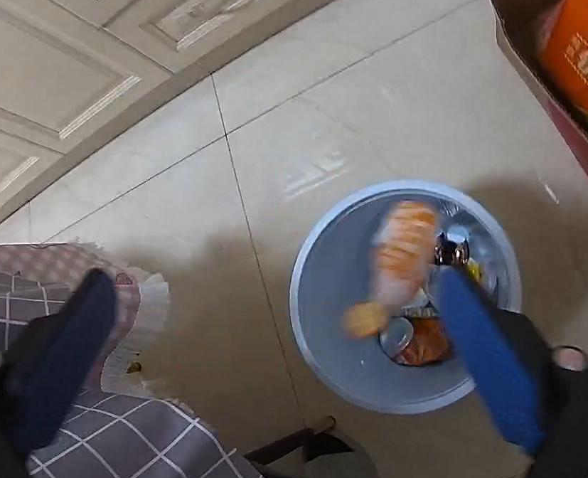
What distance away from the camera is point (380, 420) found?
0.691m

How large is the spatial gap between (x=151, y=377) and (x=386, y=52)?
833 millimetres

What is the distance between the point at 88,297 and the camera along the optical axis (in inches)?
3.86

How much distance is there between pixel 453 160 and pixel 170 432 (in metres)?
0.598

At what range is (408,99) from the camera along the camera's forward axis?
72.9 cm

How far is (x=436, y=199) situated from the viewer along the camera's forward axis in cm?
44.9

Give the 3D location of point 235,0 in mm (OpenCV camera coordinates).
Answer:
(-108, -437, 721)

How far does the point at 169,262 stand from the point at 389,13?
0.687 m

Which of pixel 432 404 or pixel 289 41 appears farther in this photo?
pixel 289 41

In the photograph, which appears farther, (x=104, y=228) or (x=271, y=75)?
(x=104, y=228)

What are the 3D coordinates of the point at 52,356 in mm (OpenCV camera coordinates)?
(-49, 27, 79)

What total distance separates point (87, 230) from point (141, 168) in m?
0.241

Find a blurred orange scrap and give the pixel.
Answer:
(365, 318)

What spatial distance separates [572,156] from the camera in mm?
592

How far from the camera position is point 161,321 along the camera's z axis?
0.410 m

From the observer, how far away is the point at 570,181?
592mm

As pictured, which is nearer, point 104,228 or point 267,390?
point 267,390

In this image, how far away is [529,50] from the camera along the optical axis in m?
0.590

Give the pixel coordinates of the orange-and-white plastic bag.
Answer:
(404, 254)
